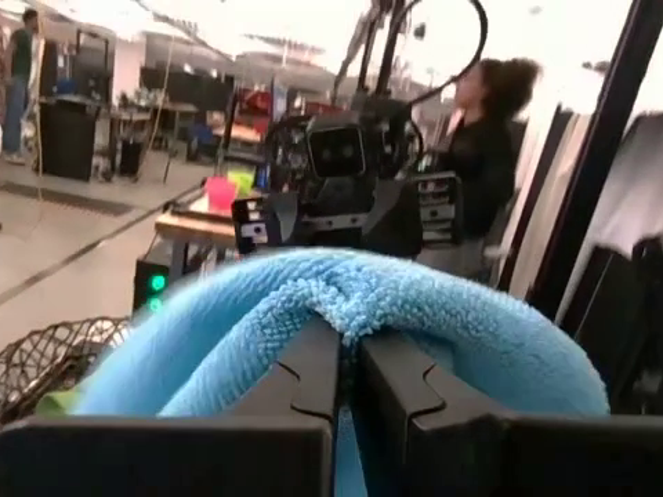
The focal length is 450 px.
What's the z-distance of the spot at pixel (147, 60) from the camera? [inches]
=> Roughly 201.2 inches.
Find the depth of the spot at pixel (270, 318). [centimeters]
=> Roughly 9.5 centimeters.
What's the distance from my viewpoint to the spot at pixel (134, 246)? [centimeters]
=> Roughly 373.0 centimeters.
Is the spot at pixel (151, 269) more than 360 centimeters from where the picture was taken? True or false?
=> False.
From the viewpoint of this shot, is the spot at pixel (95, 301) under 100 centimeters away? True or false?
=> False.
